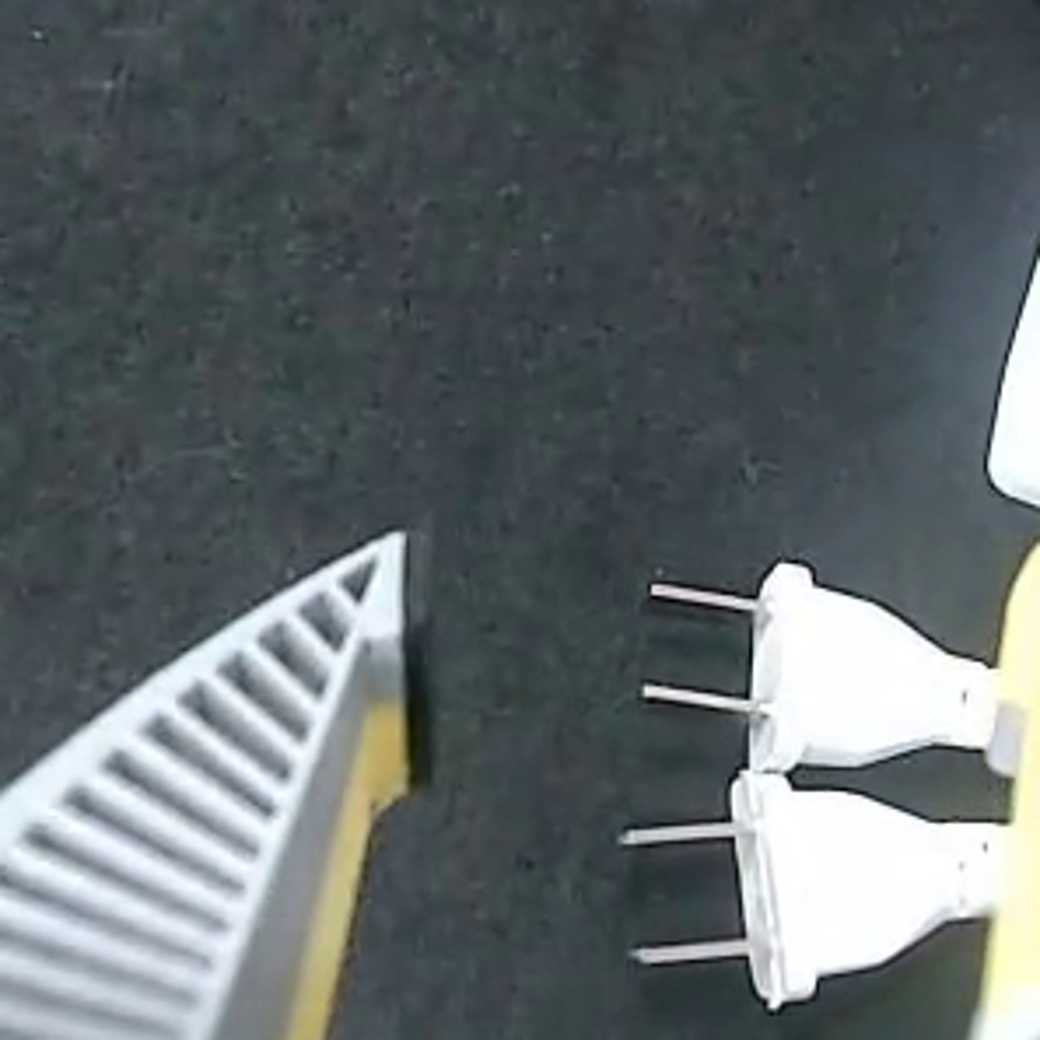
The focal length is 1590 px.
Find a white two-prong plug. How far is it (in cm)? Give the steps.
Pixel: (845, 880)
Opposite edges: (779, 1007), (827, 792)
Size in pixels = √((827 − 779)² + (1007 − 792)²) = 220 px
True size ≈ 2.3 cm
Distance = focal length × true size / size in pixels = 1590 × 2.3 / 220 = 16.6 cm
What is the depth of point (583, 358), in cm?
20.7
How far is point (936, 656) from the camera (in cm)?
18.8
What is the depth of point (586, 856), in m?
0.186
